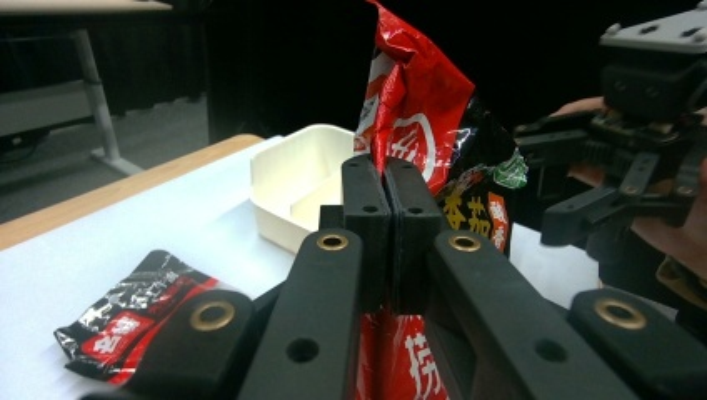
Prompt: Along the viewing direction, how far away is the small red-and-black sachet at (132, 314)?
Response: 0.287 m

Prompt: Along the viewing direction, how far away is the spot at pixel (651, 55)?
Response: 0.211 m

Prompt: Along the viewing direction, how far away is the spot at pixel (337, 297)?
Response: 0.061 m

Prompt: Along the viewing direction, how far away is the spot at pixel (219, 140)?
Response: 1.556 m

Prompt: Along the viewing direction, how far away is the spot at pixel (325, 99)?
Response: 1.311 m

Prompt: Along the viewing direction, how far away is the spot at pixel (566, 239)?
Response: 0.184 m

